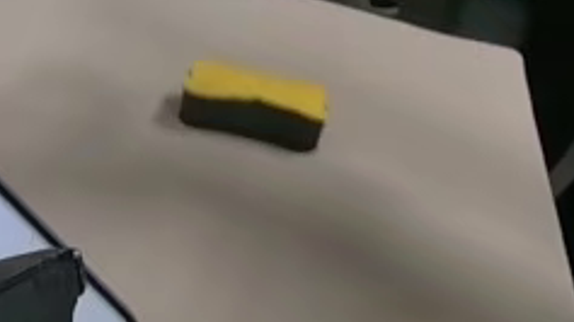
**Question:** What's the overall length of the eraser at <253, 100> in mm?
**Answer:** Roughly 69mm

